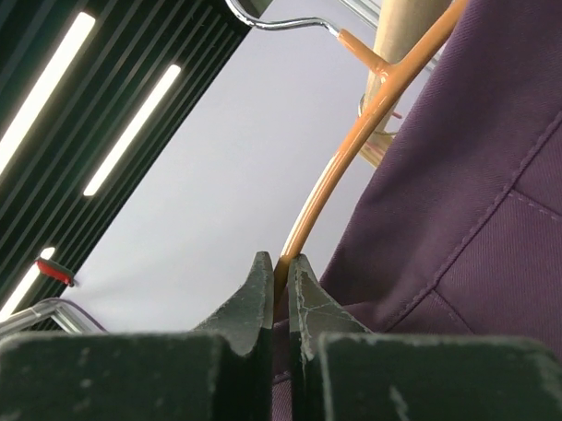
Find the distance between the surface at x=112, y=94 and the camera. Approximately 2.305 m.
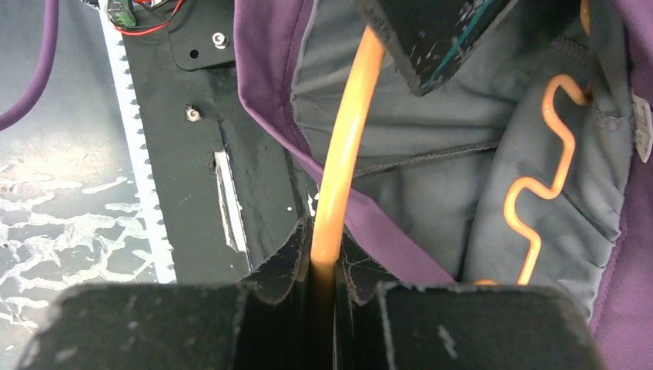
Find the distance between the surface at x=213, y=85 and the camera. Approximately 0.232 m.
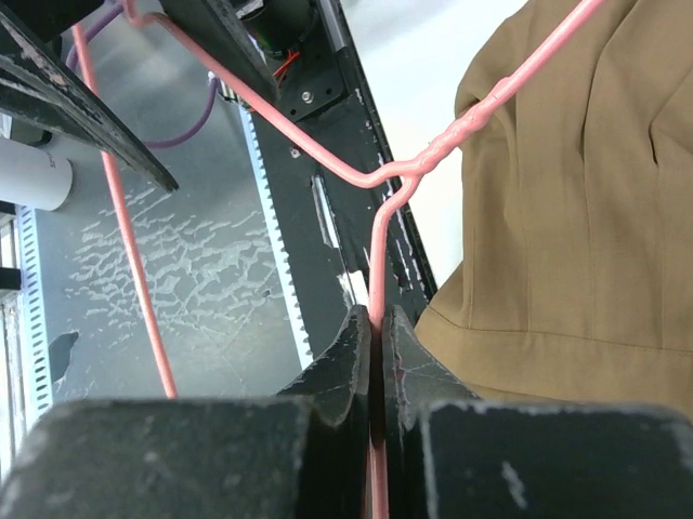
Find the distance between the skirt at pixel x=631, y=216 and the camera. Approximately 0.263 m.
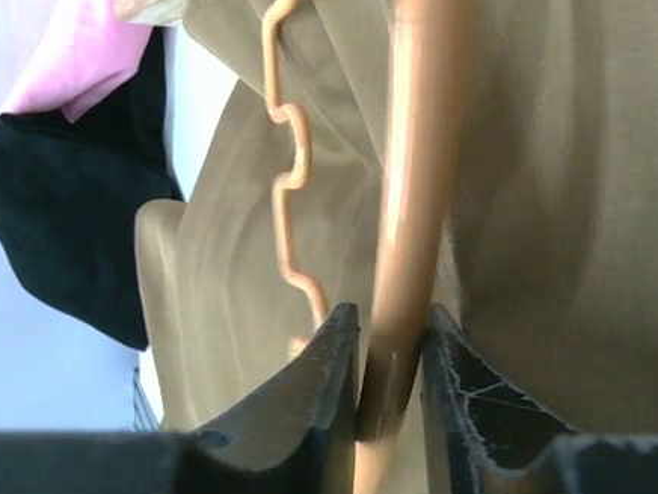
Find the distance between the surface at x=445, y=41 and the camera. Approximately 0.097 m.
